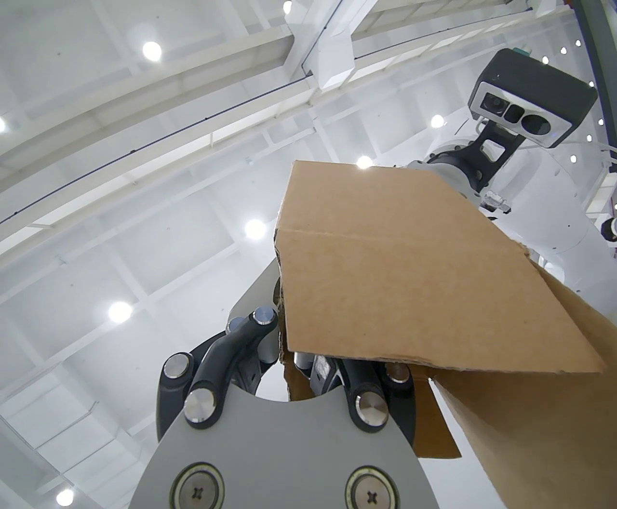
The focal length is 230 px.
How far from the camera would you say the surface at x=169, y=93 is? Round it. 3.1 m.
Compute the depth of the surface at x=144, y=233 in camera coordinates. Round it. 3.6 m.
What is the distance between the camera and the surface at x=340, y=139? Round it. 3.9 m.
